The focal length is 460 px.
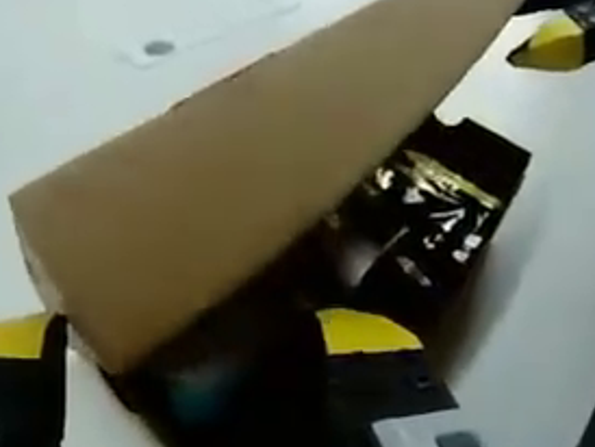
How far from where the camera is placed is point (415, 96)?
13.9 cm

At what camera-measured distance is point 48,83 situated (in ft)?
1.519

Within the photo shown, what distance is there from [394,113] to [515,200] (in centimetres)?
33.3

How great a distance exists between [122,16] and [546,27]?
1.899 feet

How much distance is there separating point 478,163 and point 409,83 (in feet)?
0.687

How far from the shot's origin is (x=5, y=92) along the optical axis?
1.460 ft

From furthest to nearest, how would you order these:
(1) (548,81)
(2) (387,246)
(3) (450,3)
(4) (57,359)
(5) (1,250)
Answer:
1. (1) (548,81)
2. (5) (1,250)
3. (2) (387,246)
4. (3) (450,3)
5. (4) (57,359)

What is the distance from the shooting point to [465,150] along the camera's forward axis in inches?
12.97

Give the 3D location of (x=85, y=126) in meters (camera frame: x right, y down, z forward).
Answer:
(-0.212, -0.094, 0.421)

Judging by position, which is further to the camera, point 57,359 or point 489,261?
point 489,261

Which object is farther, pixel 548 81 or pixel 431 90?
pixel 548 81

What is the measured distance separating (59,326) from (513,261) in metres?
0.357

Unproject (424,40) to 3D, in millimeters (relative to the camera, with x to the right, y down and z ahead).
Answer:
(49, -62, 154)

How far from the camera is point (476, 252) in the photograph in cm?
27.0

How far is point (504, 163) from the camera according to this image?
31.3cm

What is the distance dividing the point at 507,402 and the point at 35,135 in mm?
480

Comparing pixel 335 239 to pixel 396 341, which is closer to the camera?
pixel 396 341

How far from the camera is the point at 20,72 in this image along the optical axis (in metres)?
0.474

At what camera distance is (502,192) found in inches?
12.27

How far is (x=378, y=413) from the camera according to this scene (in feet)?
0.252

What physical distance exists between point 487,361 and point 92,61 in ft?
1.753

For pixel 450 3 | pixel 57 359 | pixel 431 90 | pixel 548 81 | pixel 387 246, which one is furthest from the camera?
pixel 548 81

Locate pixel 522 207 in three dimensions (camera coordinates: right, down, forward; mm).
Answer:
(217, -3, 404)
